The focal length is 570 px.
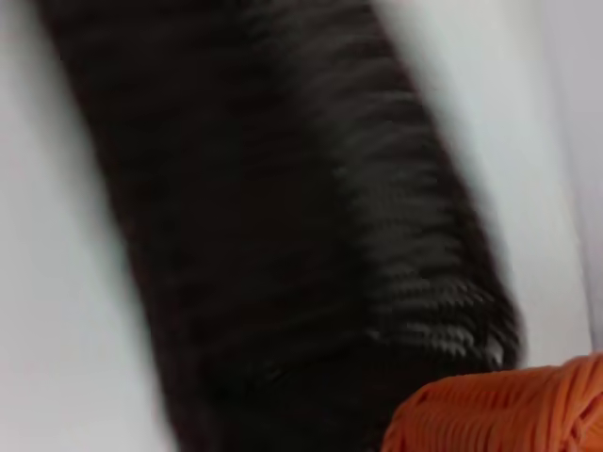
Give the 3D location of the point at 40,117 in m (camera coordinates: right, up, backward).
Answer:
(-0.133, 0.055, -0.287)

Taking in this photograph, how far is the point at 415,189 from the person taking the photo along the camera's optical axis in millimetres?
406

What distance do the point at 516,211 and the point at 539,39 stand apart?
0.163 metres

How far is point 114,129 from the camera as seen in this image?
29.9 cm

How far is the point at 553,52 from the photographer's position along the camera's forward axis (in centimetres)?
51.1

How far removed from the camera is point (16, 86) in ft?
0.939

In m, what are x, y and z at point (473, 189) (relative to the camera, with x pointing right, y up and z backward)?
(0.126, 0.029, -0.437)

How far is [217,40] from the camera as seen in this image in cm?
33.3

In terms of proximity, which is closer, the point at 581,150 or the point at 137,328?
the point at 137,328

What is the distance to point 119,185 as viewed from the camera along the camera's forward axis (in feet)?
0.979

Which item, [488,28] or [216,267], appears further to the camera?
[488,28]

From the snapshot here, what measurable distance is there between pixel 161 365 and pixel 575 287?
35.2 cm

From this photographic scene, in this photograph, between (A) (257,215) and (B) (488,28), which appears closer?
(A) (257,215)

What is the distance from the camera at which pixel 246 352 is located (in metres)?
0.324

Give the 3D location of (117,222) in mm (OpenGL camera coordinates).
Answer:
(-99, 2, -296)

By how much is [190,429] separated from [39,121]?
6.92 inches

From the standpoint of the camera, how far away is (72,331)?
0.280 m

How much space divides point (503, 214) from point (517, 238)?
0.023 metres

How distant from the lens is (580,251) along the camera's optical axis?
1.611ft

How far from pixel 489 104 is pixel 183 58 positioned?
10.04 inches

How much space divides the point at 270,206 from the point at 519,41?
0.289m
